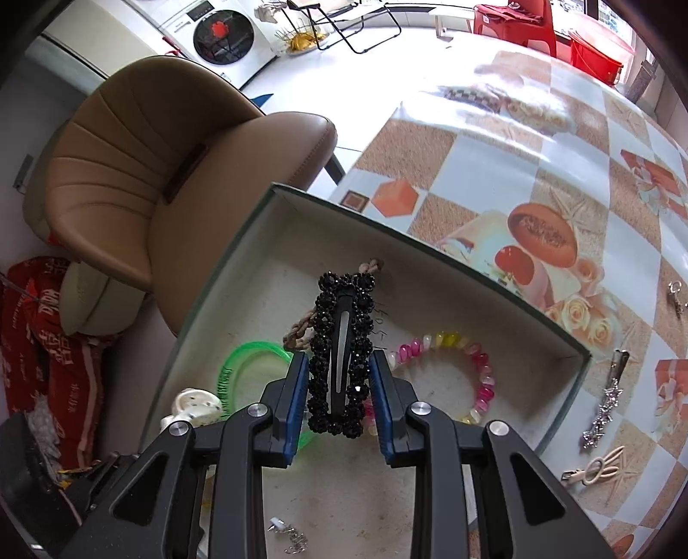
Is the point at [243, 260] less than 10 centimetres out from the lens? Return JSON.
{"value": false}
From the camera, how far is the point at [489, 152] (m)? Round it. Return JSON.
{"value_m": 0.15}
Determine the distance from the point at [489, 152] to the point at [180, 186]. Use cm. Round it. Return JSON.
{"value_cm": 61}
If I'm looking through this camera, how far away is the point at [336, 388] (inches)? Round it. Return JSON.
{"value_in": 4}
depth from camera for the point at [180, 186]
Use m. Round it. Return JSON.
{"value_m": 0.50}
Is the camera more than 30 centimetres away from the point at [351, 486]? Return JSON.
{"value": false}
